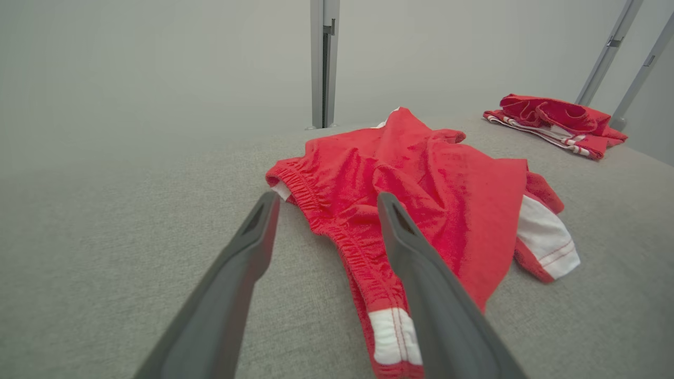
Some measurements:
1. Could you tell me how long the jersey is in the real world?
Around 20.9 centimeters.
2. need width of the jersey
Around 6.2 centimeters.
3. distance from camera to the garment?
Around 21.4 centimeters.
